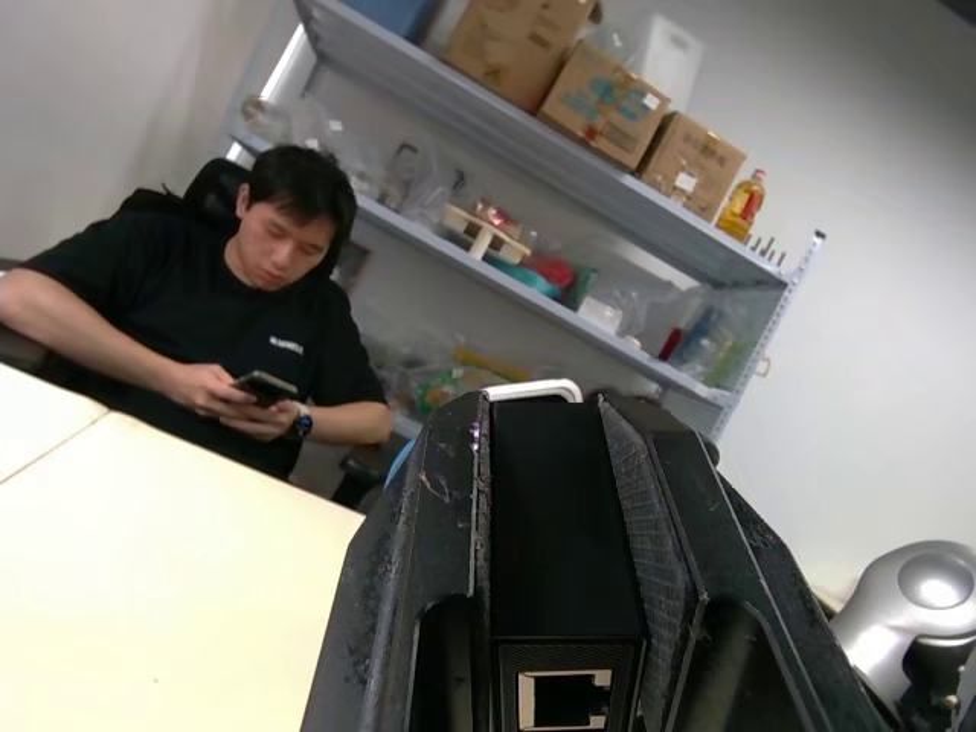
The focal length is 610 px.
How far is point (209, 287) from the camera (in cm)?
101.5
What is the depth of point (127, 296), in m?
0.938
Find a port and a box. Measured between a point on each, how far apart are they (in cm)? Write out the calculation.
Port: pixel (557, 700), depth ≈ 6.9 cm
Box: pixel (598, 102), depth ≈ 140.5 cm
Gap across the image ≈ 70.4 cm
Depth gap = 140.5 - 6.9 = 133.6 cm
Total distance = √(gap across the image² + depth gap²) = √(70.4² + 133.6²) = 151.0 cm
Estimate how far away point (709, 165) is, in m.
1.513
